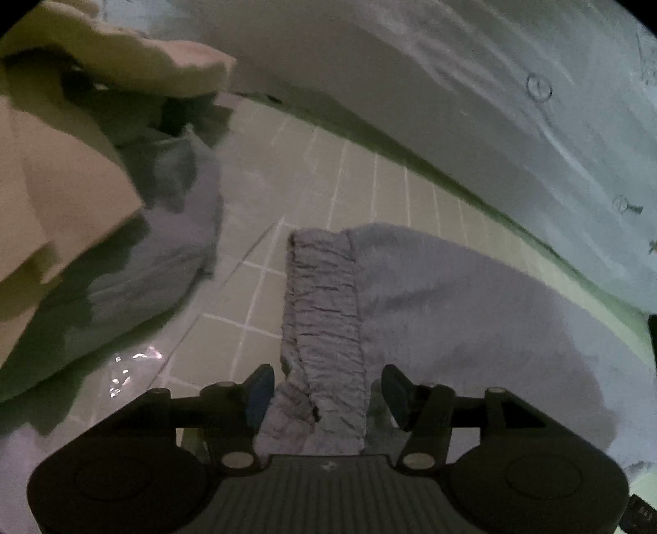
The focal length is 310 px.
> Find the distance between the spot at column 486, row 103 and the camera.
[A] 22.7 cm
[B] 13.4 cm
A
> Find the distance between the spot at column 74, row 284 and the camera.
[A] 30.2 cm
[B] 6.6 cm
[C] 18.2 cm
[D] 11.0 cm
D
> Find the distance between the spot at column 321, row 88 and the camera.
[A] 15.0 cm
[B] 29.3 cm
B
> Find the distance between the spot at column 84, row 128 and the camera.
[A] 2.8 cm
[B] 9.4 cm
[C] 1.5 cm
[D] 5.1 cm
B
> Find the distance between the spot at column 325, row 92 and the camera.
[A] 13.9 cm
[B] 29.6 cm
B
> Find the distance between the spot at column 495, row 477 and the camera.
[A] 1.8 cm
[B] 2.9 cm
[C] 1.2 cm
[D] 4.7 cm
D
